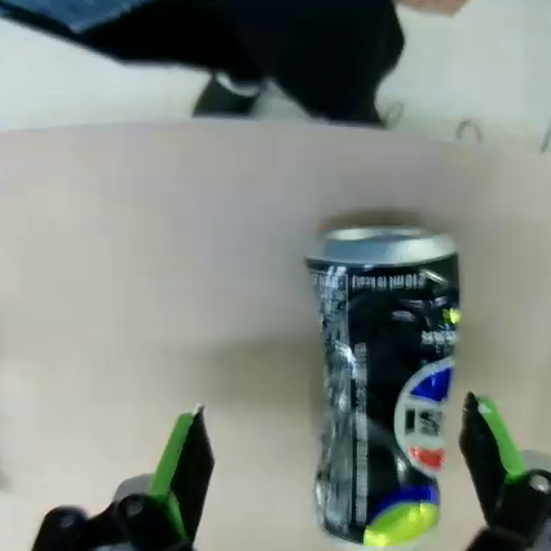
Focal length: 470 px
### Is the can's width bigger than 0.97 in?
yes

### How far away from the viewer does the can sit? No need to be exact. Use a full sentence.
From where the picture was taken, the can is about 5 in away.

